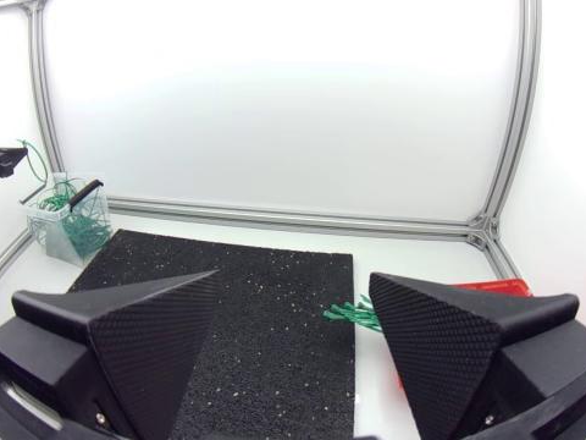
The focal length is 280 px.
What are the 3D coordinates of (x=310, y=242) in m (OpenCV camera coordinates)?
(0.041, 0.052, 0.641)

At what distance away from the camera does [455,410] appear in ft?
0.157

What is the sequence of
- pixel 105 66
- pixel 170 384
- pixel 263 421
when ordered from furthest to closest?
pixel 105 66, pixel 263 421, pixel 170 384

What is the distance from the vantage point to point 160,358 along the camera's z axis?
64 mm

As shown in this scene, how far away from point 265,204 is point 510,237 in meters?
0.625

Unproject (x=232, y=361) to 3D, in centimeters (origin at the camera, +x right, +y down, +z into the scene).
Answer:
(-9.3, 21.7, 38.0)

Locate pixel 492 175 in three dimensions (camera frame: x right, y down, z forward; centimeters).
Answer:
(49.8, -10.5, 55.7)

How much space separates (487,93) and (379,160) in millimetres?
309

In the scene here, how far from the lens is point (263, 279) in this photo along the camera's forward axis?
0.527 metres

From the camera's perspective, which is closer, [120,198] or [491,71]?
[491,71]

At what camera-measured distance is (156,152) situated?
65.3cm

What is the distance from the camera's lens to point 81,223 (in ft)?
1.660

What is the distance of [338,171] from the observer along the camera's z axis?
62.3 centimetres

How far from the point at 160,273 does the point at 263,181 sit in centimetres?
32.0

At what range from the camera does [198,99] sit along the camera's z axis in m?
0.564

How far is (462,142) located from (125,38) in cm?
84.8

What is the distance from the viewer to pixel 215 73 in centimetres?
52.7

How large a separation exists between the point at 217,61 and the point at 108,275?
0.525 metres

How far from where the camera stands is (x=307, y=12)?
433 millimetres

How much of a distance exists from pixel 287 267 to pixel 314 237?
5.09 inches

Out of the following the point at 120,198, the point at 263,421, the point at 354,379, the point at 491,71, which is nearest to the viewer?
the point at 263,421

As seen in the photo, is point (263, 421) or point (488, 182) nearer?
point (263, 421)

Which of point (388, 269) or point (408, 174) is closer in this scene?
point (388, 269)
